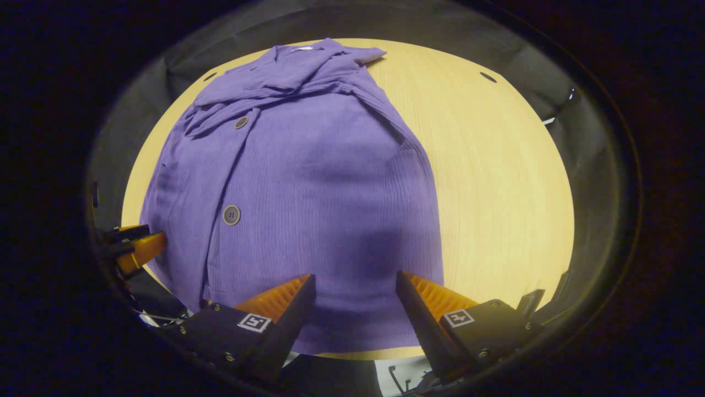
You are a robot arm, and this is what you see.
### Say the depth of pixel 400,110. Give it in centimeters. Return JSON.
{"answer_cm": 18.3}

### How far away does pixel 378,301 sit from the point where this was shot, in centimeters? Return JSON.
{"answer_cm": 12.5}

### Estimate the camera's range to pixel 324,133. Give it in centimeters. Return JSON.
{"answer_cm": 16.1}

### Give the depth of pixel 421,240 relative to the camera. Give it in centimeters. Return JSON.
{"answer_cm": 13.4}

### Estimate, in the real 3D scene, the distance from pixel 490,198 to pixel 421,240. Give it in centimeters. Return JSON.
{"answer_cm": 10.1}

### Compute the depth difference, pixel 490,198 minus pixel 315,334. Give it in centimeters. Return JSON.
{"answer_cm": 3.6}

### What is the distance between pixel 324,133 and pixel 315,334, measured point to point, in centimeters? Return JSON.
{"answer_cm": 21.5}

